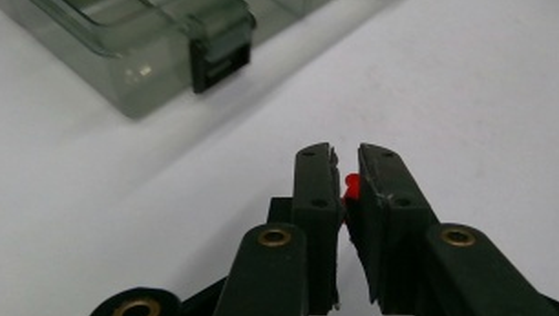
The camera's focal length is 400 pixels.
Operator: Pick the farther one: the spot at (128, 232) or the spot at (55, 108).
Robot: spot at (55, 108)
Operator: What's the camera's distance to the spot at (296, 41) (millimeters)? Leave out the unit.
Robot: 185
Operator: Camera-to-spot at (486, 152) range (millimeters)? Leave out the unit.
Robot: 160
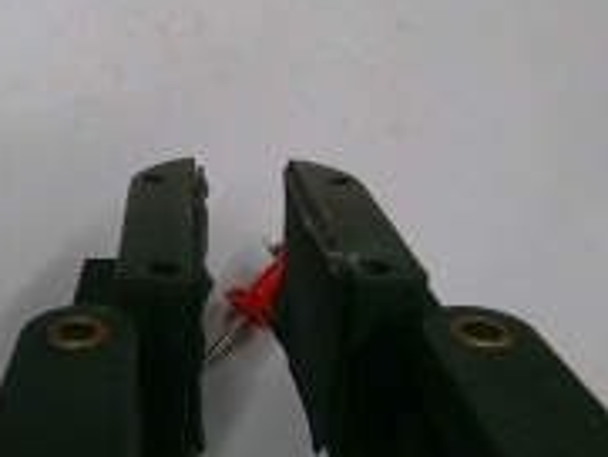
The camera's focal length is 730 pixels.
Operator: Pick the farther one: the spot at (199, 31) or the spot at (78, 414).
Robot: spot at (199, 31)
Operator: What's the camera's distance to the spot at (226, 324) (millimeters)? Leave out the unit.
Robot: 121
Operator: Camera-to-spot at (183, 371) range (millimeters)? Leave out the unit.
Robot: 77
